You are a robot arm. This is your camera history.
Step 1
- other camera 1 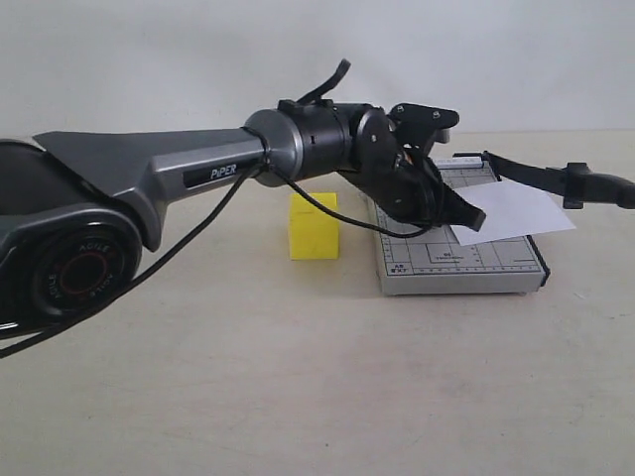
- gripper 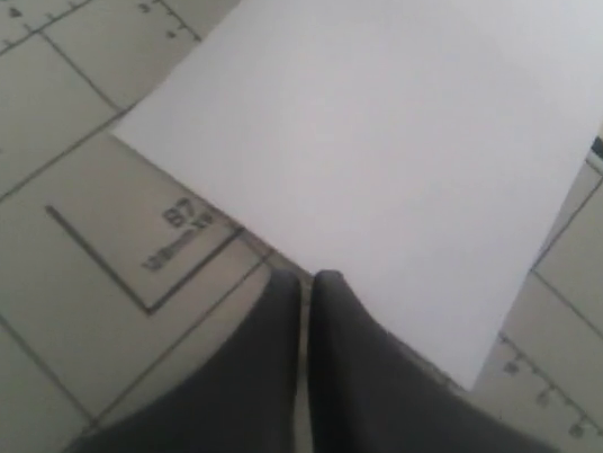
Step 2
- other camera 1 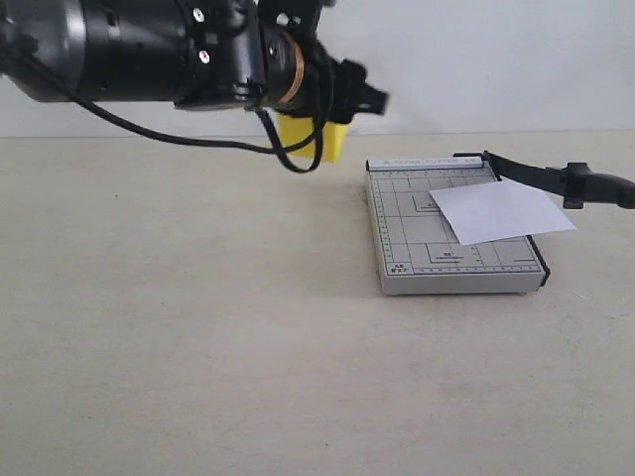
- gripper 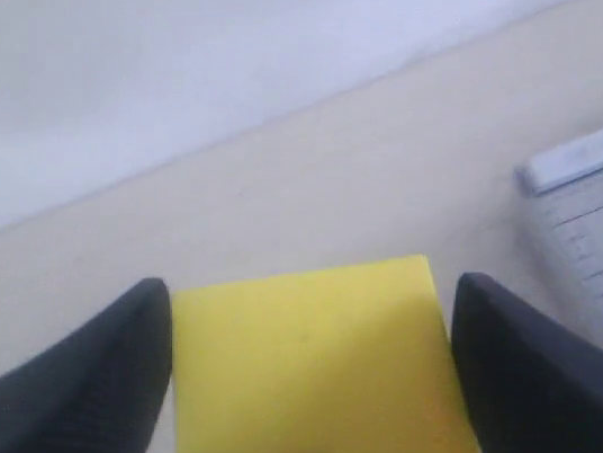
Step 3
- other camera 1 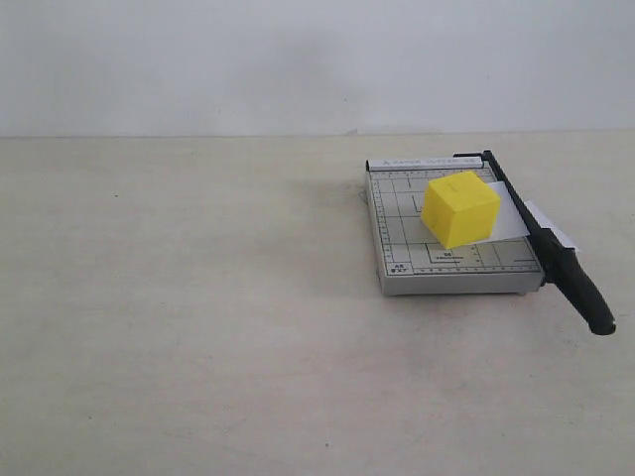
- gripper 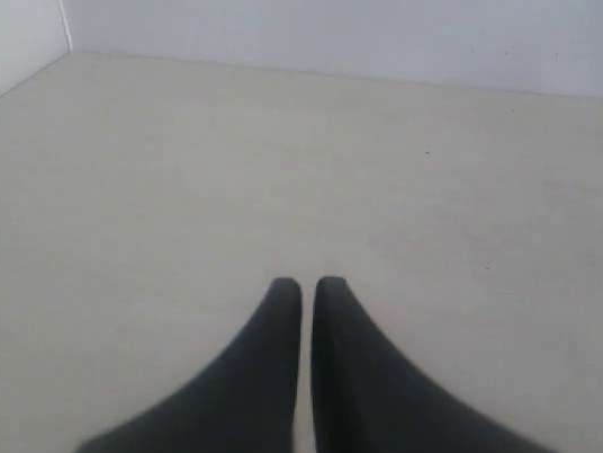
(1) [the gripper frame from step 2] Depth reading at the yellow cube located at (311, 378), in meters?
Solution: 0.107
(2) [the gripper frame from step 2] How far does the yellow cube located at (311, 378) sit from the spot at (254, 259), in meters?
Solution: 0.260
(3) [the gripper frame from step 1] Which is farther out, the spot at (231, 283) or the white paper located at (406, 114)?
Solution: white paper located at (406, 114)
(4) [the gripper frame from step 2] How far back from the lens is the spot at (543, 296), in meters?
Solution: 0.299
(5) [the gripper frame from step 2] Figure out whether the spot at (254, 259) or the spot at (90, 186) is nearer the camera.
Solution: spot at (254, 259)
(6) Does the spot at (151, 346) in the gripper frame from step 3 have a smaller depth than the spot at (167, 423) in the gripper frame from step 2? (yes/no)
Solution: no
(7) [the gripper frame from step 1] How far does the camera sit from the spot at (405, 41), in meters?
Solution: 0.158
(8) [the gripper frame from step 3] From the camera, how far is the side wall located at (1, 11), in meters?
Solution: 0.579
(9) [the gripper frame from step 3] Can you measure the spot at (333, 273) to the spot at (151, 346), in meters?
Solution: 0.127
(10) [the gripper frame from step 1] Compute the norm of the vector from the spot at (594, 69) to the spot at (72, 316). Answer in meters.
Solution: 0.160
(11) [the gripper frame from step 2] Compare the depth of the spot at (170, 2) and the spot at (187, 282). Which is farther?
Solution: spot at (187, 282)
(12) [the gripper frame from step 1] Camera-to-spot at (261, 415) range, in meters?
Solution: 0.066
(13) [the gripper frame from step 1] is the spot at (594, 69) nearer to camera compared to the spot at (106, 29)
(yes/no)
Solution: no
